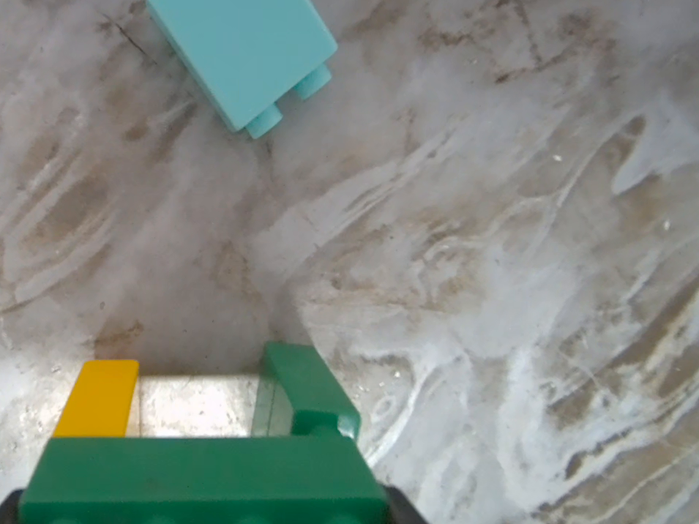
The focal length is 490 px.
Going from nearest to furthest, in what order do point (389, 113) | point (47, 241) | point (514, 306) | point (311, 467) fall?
point (311, 467)
point (47, 241)
point (389, 113)
point (514, 306)

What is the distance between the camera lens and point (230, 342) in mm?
143

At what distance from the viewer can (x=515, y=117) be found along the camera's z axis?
0.521ft

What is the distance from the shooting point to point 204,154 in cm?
13.1

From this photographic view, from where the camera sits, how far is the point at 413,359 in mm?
163

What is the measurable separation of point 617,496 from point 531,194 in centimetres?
9.9

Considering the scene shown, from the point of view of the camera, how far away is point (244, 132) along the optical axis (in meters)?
0.134

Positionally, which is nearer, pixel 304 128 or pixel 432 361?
pixel 304 128

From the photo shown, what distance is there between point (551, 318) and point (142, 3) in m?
0.148

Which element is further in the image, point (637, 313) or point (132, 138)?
point (637, 313)

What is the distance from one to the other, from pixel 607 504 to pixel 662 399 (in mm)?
36

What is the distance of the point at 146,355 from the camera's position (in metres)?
0.135

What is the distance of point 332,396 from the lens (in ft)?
0.406

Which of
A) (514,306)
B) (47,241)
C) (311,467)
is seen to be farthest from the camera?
(514,306)

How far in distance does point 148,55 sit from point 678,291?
0.173 metres

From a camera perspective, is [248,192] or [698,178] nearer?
[248,192]

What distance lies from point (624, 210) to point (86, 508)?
0.544 feet

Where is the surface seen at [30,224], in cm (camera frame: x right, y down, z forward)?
(-8.7, -0.9, 11.8)

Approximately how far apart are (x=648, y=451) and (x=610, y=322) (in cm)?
4.4

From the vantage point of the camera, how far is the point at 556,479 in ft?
0.613

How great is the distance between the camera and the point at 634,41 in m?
0.166

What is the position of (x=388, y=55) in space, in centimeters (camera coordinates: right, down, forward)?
(0.9, -5.4, 14.3)

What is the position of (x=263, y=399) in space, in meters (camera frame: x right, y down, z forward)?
(-0.025, 0.036, 0.141)
